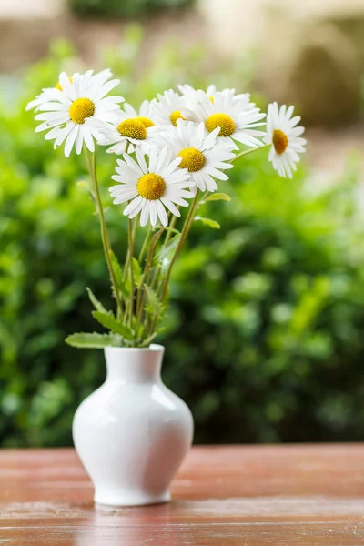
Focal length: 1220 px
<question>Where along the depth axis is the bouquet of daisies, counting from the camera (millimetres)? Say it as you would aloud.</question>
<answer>seven hundred nine millimetres</answer>
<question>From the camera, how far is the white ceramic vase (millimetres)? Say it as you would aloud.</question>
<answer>seven hundred fifty millimetres</answer>
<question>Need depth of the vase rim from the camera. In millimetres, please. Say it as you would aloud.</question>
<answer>seven hundred sixty-seven millimetres</answer>
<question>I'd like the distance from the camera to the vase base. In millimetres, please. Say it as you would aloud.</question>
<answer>seven hundred sixty-six millimetres</answer>
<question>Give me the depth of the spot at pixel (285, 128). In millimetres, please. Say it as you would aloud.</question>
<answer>seven hundred fifty-six millimetres</answer>
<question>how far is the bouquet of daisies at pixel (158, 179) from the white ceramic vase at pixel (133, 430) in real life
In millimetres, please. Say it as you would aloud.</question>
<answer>one hundred fifty-seven millimetres</answer>
